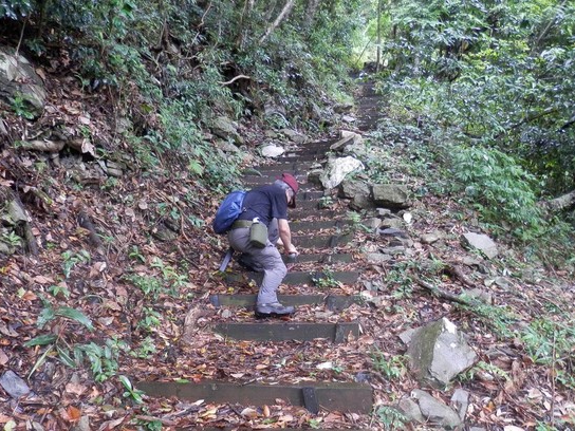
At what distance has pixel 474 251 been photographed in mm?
5976

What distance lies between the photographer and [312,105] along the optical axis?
1360 centimetres

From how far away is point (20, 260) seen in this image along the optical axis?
3996mm

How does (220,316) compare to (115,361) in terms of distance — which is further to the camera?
(220,316)

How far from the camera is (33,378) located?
330 cm

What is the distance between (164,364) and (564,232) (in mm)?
6850

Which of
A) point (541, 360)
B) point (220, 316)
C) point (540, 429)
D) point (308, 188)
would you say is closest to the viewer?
point (540, 429)

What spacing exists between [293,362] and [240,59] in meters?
9.20

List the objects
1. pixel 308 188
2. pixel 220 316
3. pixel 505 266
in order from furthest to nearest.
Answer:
pixel 308 188 → pixel 505 266 → pixel 220 316

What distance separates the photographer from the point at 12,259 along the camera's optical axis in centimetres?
394

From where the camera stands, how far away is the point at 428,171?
807 centimetres

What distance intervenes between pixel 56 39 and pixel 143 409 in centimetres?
493

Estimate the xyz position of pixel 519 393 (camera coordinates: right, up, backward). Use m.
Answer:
(2.02, -1.55, -3.80)

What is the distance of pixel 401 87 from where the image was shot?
11005 mm

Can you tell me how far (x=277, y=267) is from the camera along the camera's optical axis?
5.00 metres

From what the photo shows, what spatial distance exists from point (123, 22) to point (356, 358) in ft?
18.5

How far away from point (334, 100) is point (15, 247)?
12929 mm

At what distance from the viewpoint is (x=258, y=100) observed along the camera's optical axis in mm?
11764

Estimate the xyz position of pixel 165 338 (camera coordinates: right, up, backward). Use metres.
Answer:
(-1.20, -1.21, -4.39)

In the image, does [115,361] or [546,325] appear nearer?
[115,361]

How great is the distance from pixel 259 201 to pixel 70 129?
242 centimetres

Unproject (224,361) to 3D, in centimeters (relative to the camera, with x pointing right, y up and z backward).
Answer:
(-58, -136, -412)

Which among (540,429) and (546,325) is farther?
(546,325)
